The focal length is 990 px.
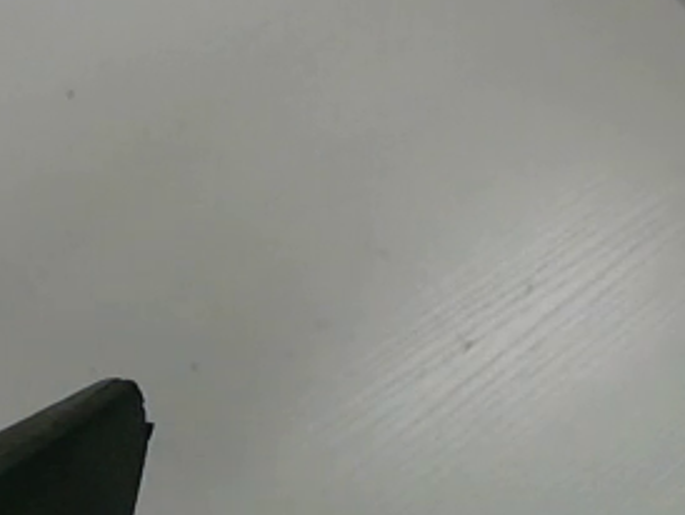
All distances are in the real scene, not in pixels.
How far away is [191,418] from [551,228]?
0.183 metres

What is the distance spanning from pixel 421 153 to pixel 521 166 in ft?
0.156

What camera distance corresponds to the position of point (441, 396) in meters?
0.433

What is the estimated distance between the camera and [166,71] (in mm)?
503

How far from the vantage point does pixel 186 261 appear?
0.473 meters

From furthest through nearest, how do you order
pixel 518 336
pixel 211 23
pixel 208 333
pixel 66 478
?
pixel 211 23 > pixel 208 333 > pixel 518 336 > pixel 66 478

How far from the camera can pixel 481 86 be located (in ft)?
1.538

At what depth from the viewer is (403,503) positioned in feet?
1.390

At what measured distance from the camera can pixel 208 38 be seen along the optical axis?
503 mm

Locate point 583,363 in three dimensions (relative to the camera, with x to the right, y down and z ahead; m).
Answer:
(0.106, 0.047, 0.424)

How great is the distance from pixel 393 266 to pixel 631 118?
5.13 inches

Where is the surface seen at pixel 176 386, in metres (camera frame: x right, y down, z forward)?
(-0.074, 0.058, 0.458)

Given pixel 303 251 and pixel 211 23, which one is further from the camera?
pixel 211 23

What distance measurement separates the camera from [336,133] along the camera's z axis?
1.562ft

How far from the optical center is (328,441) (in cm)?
43.8

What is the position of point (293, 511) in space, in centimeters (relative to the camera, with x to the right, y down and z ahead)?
(-2.0, 11.0, 43.2)

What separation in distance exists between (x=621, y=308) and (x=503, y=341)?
54mm

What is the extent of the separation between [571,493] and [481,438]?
4.5cm

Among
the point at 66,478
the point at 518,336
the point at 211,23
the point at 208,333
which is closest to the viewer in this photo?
the point at 66,478

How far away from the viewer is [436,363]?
1.434 feet

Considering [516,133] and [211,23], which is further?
[211,23]

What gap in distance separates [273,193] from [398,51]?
0.092 metres
